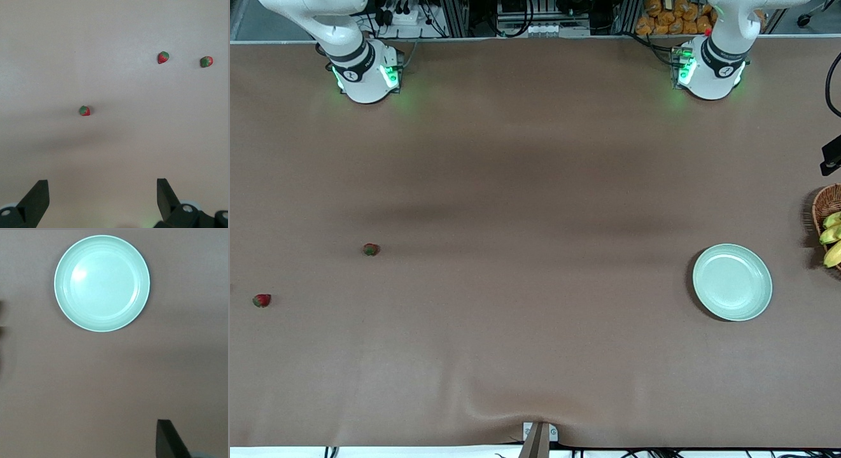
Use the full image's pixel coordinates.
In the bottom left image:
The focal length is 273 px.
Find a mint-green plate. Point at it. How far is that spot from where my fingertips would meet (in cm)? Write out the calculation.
Where the fingertips would meet: pixel (77, 434), depth ≈ 16.4 cm
Mint-green plate: pixel (102, 283), depth ≈ 58.0 cm
Ahead = object depth - fingertip depth = 58.0 - 16.4 = 41.6 cm
Right of the fingertips ≈ 2.7 cm
Down from the fingertips ≈ -16.5 cm
Distance = √(ahead² + right² + down²) = √(41.6² + 2.7² + (-16.5)²) = 44.8 cm
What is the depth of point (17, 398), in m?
0.640
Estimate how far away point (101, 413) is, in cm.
63.8
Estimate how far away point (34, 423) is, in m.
0.649
